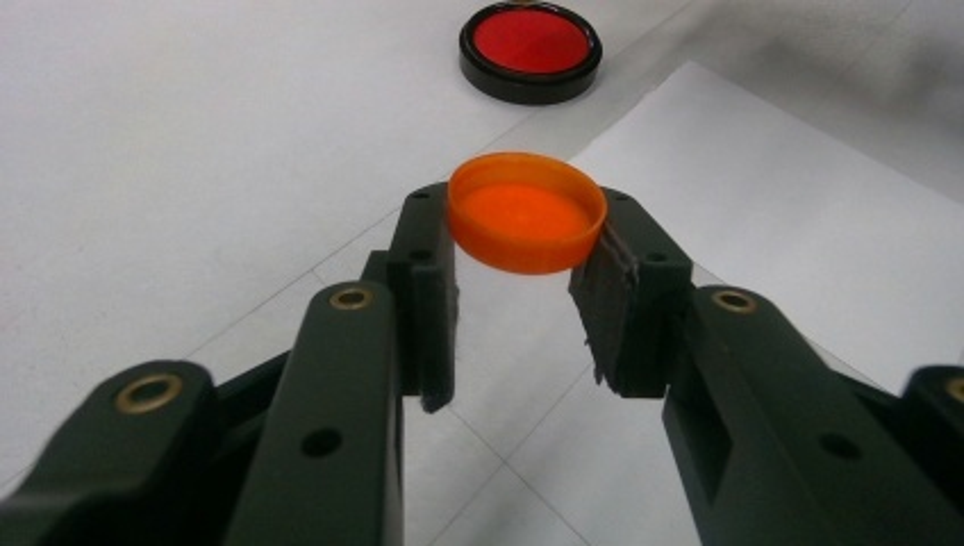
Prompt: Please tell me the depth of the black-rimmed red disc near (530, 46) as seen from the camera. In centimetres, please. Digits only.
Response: 23.3

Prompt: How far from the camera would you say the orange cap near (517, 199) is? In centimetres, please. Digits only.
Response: 10.8

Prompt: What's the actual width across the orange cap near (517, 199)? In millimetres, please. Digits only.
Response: 33

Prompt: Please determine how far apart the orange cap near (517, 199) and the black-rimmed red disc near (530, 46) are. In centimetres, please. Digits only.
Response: 15.5

